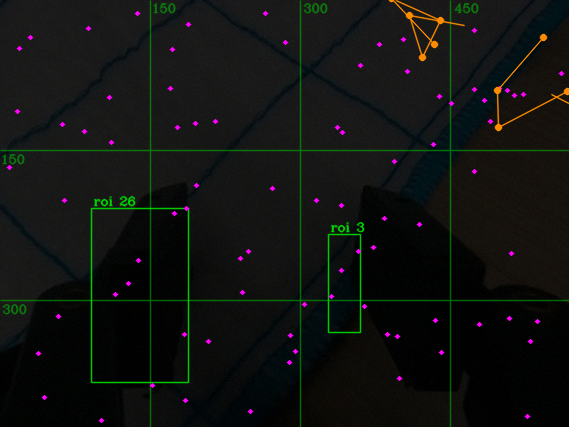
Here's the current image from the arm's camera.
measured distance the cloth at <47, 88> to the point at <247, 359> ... 98 millimeters.
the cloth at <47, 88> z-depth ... 128 millimeters.
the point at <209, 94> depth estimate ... 134 millimeters.
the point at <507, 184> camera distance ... 133 millimeters.
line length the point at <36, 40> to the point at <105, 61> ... 25 millimeters.
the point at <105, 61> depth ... 135 millimeters.
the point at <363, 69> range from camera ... 146 millimeters.
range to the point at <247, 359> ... 102 millimeters.
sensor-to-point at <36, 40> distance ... 136 millimeters.
